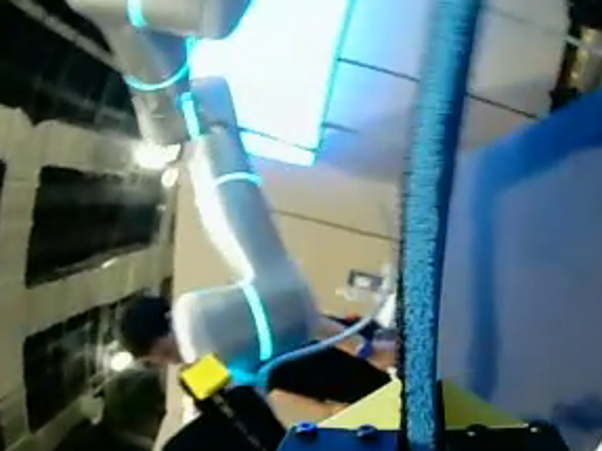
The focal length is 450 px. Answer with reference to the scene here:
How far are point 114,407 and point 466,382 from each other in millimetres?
6724

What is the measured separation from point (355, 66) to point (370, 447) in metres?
2.159

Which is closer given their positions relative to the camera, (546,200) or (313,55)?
(546,200)

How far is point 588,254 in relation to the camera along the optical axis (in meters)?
0.364

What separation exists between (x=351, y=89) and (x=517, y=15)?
967mm

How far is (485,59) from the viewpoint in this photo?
1995 millimetres

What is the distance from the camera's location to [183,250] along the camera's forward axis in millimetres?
2474

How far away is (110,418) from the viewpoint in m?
5.821

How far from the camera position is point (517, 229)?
0.570 m

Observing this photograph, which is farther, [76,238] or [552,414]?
[76,238]

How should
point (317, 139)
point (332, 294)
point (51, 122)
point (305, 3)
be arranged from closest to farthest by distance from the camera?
point (305, 3) < point (317, 139) < point (332, 294) < point (51, 122)

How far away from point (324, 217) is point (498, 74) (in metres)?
1.161

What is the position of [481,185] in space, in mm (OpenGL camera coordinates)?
(343, 77, -798)

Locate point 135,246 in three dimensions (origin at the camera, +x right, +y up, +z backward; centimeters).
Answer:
(-239.4, -30.1, -603.8)

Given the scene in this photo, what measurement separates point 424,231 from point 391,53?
216.0 cm

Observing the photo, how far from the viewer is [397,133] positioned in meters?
2.105

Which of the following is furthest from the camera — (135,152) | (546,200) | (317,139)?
(135,152)

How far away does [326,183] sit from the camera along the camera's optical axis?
2.227 metres

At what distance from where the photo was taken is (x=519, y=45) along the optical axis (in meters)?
1.958

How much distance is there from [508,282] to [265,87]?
1.430m

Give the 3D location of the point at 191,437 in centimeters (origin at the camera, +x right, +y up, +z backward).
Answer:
(-9.8, -16.8, -32.7)

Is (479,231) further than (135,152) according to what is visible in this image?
No

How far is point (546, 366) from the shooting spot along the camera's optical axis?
0.393 m
